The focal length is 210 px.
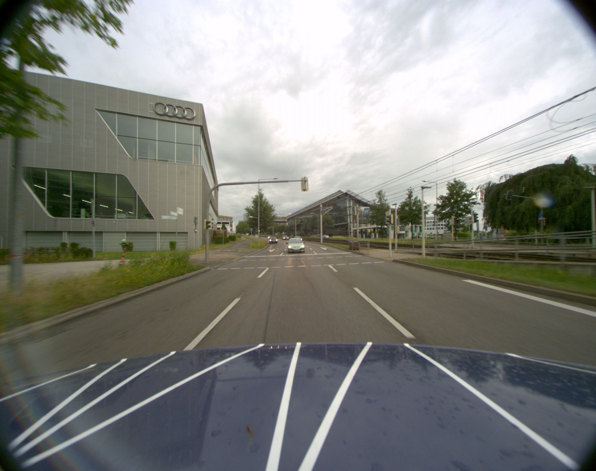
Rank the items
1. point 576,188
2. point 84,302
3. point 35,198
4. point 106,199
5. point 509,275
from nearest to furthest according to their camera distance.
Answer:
point 84,302 < point 509,275 < point 576,188 < point 35,198 < point 106,199

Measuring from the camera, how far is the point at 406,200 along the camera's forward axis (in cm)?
4434

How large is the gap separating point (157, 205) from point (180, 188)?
419 cm

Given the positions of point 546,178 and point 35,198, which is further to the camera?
point 35,198

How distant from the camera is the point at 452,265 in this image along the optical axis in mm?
8611

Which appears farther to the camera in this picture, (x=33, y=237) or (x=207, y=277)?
(x=33, y=237)

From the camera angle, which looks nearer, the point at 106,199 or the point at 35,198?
the point at 35,198

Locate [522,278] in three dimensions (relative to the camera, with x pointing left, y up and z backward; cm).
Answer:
(-675, -121, -632)

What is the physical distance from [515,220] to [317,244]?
2742cm

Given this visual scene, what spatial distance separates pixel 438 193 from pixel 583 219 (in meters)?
18.8

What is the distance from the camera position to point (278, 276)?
9.31 meters

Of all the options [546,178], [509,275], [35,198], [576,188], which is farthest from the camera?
[35,198]

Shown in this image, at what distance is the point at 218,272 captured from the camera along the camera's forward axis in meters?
10.8

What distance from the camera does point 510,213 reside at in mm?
27244

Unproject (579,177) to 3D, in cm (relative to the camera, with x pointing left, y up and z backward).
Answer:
(-3174, 682, -2367)

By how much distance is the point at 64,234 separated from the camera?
92.7ft

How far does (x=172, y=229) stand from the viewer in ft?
106

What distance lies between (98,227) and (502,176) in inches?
2260

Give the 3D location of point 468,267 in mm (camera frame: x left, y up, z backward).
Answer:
(-6577, -1156, -8138)

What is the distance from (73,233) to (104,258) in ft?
71.6

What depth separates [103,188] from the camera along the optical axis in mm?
53492

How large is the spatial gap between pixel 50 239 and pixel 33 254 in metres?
22.8

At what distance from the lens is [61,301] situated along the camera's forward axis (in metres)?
4.98
